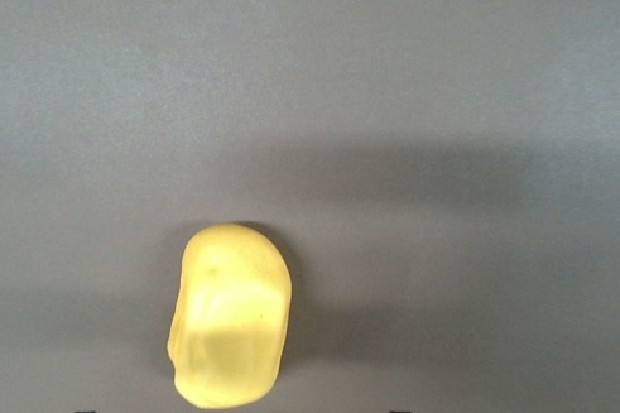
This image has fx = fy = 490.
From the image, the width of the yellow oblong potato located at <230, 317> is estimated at 0.050 meters.
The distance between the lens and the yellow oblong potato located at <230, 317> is 0.215 meters.
